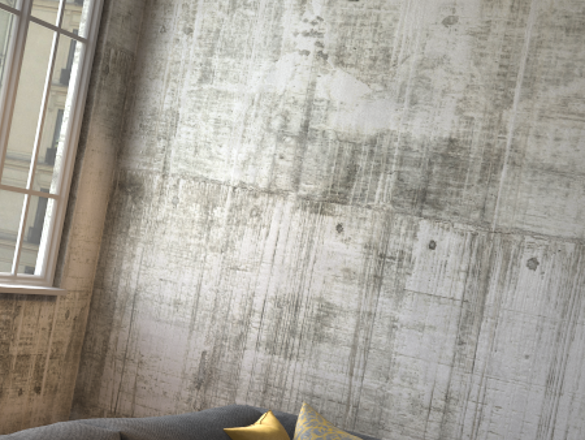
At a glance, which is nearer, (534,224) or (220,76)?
(534,224)

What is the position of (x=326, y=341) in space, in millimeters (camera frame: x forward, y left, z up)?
(7285, -213, -766)

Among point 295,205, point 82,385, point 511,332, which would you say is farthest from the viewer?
point 82,385

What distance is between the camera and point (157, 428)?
4.02 m

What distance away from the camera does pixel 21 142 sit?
23.1ft

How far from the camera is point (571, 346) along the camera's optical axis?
6.74 meters

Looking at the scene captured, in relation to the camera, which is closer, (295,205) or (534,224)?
(534,224)

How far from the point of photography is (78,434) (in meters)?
3.59

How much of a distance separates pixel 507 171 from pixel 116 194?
2665mm

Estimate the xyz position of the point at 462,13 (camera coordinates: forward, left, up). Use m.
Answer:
(7.15, -1.01, 1.24)

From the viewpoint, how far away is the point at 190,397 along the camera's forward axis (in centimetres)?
760

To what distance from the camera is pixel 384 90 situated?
23.9ft

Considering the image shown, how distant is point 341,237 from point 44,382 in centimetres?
221

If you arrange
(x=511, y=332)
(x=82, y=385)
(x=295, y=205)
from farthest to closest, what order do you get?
1. (x=82, y=385)
2. (x=295, y=205)
3. (x=511, y=332)

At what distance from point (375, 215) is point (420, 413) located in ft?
4.07

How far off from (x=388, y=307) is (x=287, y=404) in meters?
0.90

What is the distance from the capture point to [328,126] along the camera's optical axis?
741 cm

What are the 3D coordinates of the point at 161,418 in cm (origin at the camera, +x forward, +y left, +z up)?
(421, 48, -73)

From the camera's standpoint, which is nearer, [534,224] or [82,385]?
[534,224]

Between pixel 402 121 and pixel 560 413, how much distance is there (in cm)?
197

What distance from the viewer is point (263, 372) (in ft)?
24.4

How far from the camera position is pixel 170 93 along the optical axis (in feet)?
25.8

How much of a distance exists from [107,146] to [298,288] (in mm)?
1670
